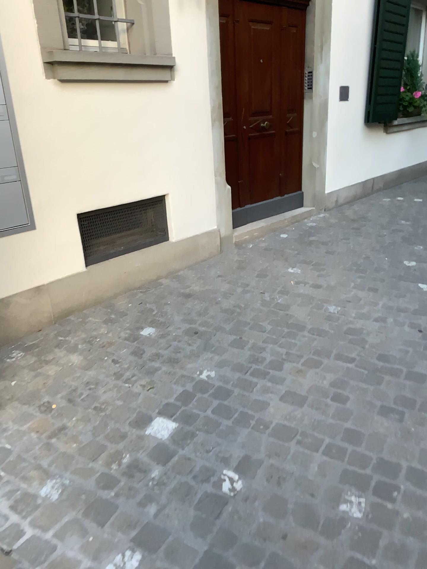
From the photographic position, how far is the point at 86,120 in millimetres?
2840

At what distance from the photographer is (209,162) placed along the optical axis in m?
3.78

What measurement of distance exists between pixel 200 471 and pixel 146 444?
26 centimetres

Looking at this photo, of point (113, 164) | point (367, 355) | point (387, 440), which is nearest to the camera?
point (387, 440)

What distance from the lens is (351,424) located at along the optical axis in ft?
6.35

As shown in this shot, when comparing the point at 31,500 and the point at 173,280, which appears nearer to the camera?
the point at 31,500

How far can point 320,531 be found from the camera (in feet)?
4.85

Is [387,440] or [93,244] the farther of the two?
[93,244]

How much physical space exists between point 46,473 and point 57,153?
1.77 m

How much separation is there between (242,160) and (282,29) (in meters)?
1.29

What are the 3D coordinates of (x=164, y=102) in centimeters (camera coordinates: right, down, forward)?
(-34, -123, 329)

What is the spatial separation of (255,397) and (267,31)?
11.4 ft

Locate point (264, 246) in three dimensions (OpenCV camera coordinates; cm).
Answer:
(46, -28, 417)

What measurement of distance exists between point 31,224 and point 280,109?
9.41 ft

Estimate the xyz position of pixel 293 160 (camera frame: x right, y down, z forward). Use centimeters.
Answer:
(84, -123, 489)

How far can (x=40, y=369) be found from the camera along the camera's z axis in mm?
2426

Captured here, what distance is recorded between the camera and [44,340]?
271 centimetres

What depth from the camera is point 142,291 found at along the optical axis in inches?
131

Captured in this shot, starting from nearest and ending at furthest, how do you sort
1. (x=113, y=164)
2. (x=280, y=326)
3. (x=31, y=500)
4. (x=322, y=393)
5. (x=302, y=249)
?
(x=31, y=500) < (x=322, y=393) < (x=280, y=326) < (x=113, y=164) < (x=302, y=249)

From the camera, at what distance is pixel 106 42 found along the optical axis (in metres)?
3.29

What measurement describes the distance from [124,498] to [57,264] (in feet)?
5.31

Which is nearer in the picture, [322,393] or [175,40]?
[322,393]

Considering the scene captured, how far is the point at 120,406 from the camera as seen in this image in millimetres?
2109
